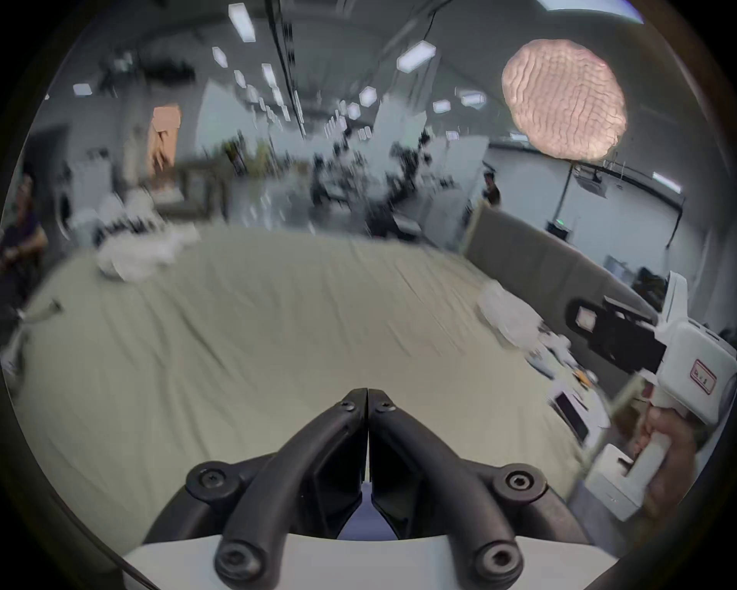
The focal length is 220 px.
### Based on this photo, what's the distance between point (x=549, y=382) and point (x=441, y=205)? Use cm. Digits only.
319.5

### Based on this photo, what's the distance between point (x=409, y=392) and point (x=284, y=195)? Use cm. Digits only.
503.3

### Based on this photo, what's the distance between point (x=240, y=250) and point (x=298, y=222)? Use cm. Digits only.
251.6

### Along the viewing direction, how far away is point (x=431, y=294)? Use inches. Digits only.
28.2

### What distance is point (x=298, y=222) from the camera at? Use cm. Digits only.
293.2

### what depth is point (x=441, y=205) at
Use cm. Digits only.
311.5

